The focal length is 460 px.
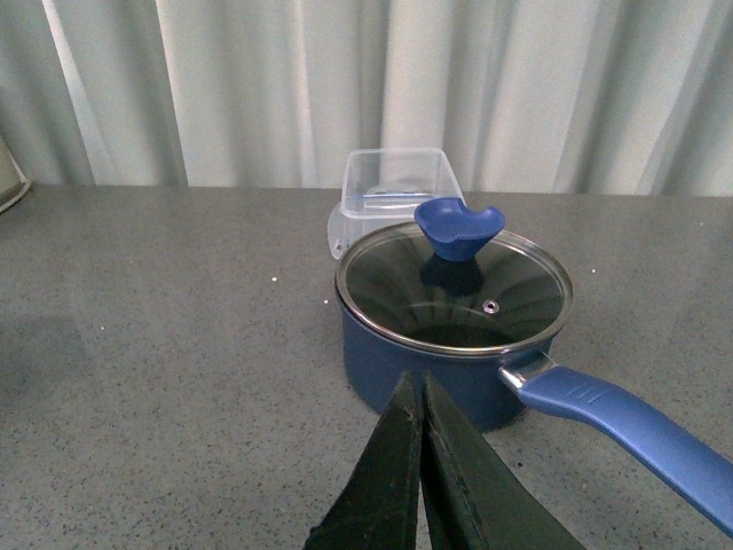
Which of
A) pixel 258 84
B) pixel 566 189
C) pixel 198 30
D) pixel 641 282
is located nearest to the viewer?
pixel 641 282

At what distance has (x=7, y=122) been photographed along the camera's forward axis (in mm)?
653

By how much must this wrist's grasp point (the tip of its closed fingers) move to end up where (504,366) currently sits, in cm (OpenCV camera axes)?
(7.4, 2.8, 17.0)

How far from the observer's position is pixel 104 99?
0.628 metres

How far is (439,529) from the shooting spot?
7.7 centimetres

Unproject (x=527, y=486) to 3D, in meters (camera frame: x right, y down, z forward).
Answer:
(0.101, 0.130, 0.286)

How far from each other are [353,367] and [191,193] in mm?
483

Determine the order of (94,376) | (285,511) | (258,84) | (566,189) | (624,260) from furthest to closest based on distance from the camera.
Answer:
(566,189)
(258,84)
(624,260)
(94,376)
(285,511)

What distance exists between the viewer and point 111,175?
0.707 metres

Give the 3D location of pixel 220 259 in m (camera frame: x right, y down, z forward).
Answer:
(-0.169, -0.025, 0.526)

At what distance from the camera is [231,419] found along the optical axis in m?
0.330

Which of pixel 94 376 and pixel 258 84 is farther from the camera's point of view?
pixel 258 84

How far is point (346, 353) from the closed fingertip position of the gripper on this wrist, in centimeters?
24.6

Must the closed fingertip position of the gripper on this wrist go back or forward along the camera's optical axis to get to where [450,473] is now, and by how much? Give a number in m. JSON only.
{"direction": "back", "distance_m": 0.030}

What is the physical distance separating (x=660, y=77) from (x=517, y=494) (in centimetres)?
72.1

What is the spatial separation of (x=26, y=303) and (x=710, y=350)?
64.9 cm

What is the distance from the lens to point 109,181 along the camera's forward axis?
714 mm

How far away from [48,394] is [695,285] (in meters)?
0.621

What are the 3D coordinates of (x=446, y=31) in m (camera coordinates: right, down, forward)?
(0.102, -0.320, 0.582)

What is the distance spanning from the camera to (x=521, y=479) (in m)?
0.290

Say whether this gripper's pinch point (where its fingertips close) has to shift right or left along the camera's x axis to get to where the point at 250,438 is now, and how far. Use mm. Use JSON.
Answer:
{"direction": "left", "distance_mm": 89}

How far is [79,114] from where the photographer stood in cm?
64.5

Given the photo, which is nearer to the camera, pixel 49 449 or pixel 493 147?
pixel 49 449

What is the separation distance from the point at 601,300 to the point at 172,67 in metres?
0.609

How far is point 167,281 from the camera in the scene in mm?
487

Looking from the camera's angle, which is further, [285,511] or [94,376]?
[94,376]

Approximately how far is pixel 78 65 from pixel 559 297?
2.164 feet
